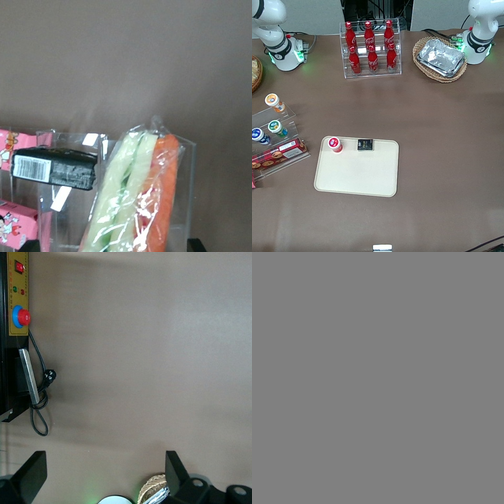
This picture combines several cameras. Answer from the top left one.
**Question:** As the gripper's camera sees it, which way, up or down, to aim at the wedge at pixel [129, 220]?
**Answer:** up

